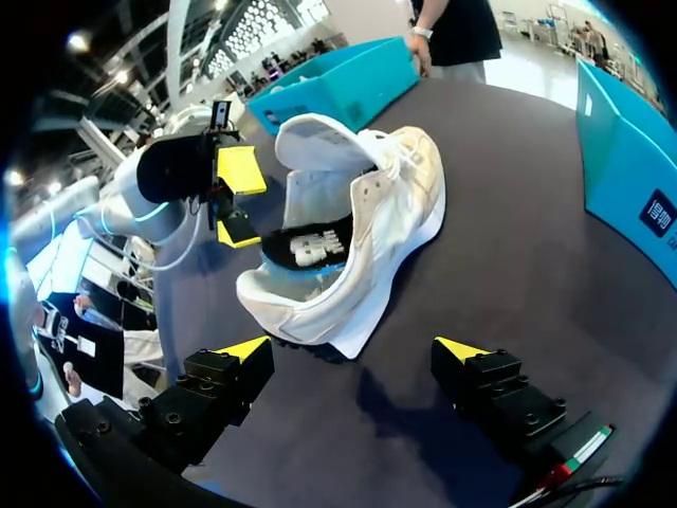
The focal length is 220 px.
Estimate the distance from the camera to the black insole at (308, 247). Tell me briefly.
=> Somewhere near 17.9 cm.
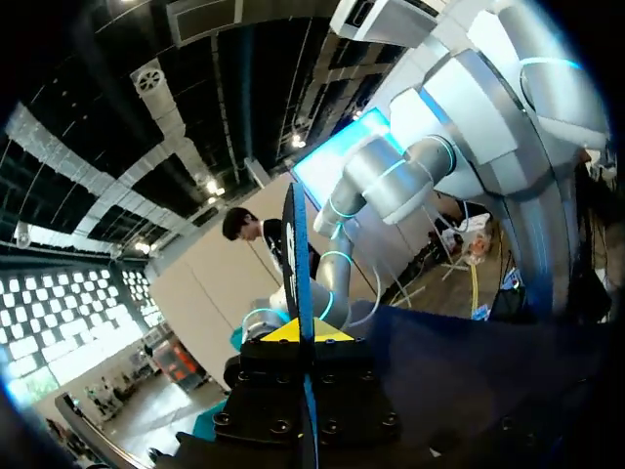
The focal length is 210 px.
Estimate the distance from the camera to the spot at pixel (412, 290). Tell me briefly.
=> Somewhere near 212.1 cm.
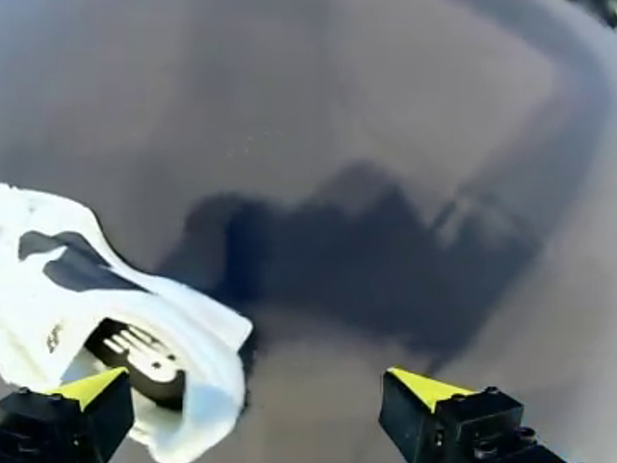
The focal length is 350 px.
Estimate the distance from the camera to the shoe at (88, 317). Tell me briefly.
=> Somewhere near 14.9 cm.
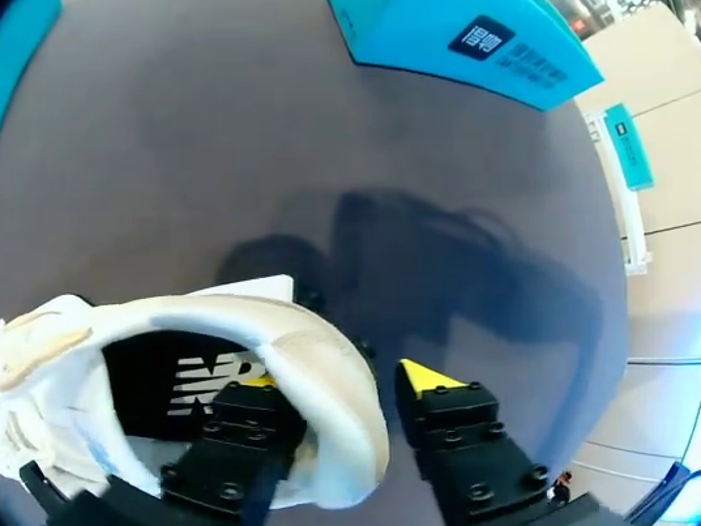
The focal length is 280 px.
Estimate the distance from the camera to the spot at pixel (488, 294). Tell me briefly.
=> Somewhere near 22.2 cm.
